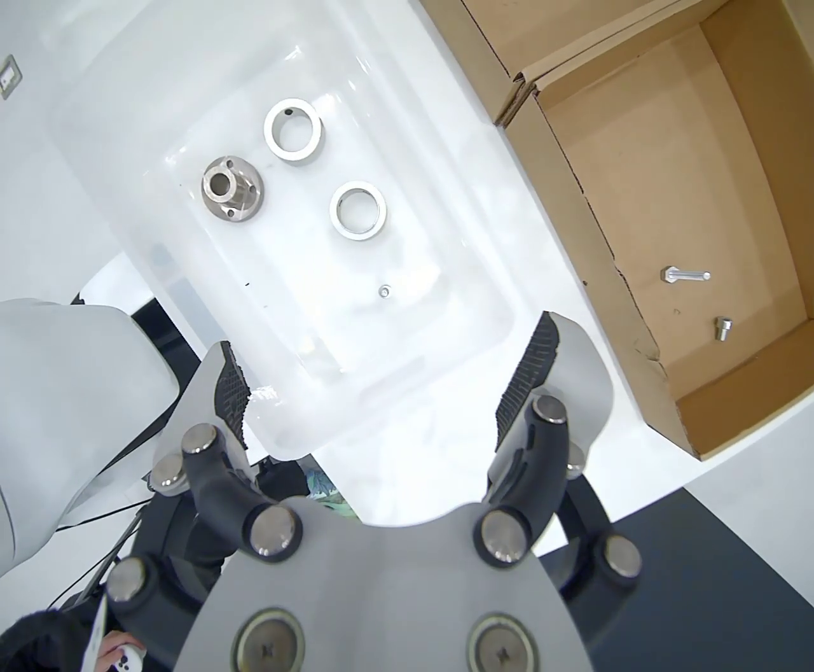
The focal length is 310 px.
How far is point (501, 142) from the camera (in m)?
0.25
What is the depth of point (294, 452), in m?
0.23
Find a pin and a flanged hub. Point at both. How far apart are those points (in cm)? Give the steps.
Pin: at (687, 275), depth: about 25.4 cm
Flanged hub: at (233, 189), depth: about 25.3 cm
Offset in the image plane: about 40.7 cm
Depth offset = 25.4 - 25.3 = 0.1 cm
Total distance = sqrt(offset in the image plane^2 + depth offset^2) = sqrt(40.7^2 + 0.1^2) = 40.7 cm
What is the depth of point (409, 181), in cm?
26.6
